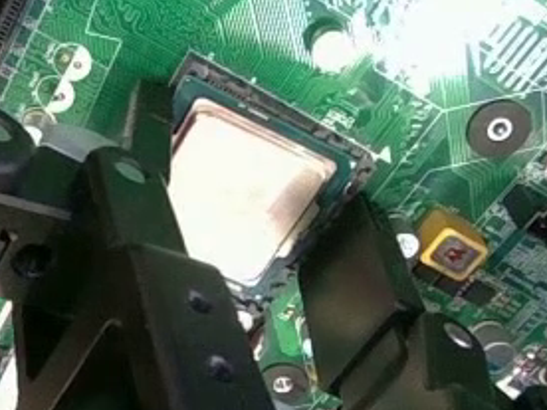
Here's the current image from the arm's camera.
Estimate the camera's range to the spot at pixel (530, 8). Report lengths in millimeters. 145 millimeters.
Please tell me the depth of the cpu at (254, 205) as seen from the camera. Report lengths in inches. 6.1 inches.
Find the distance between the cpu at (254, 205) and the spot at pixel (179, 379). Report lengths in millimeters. 80 millimeters.
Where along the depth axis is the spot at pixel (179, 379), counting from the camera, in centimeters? 7.6 centimeters.
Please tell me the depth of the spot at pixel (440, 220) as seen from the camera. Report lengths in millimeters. 160 millimeters.
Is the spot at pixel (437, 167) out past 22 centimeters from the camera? No.
